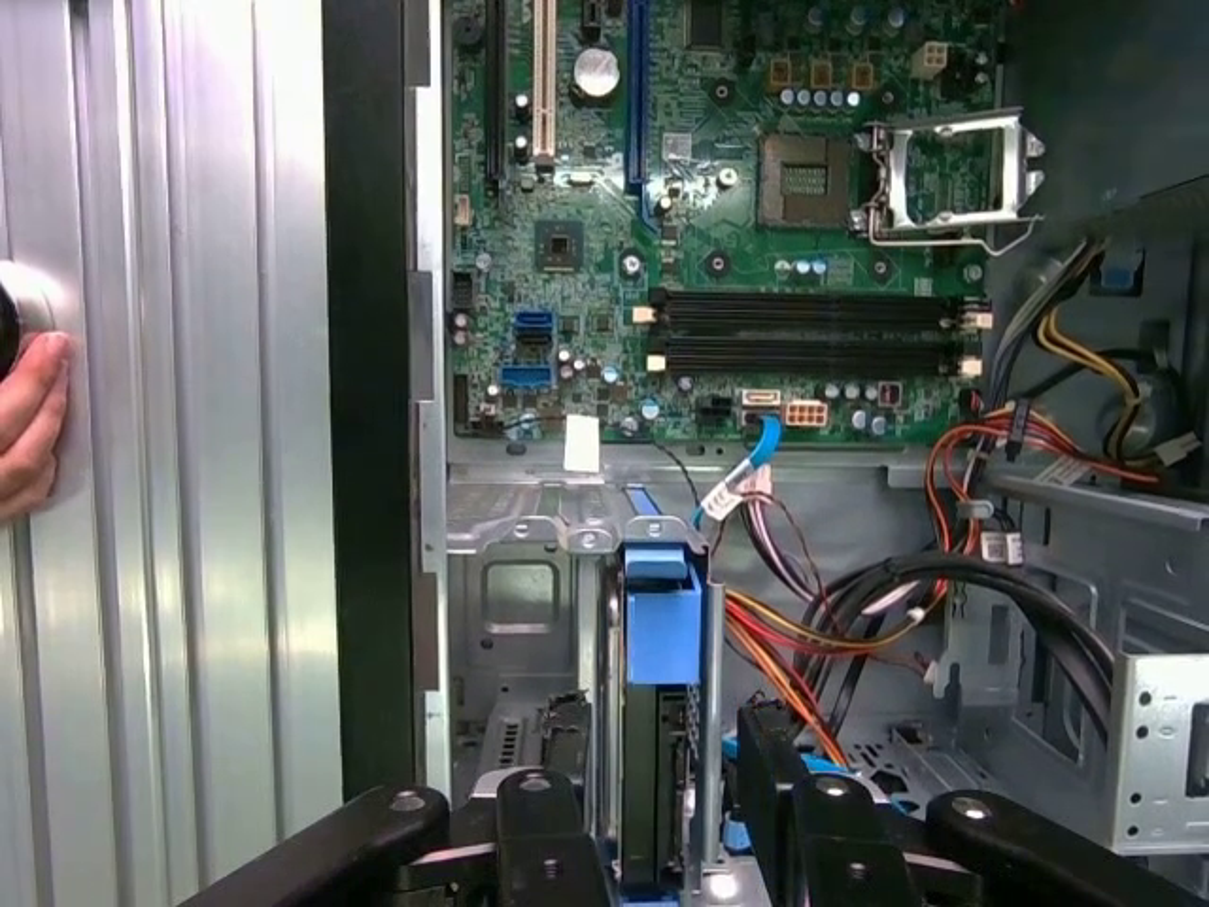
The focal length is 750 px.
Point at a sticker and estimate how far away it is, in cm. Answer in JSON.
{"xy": [580, 454], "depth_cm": 28.7}
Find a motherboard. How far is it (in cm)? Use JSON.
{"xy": [673, 274], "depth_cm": 33.3}
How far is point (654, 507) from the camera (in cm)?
25.7
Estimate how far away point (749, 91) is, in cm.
32.7
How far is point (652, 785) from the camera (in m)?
0.217
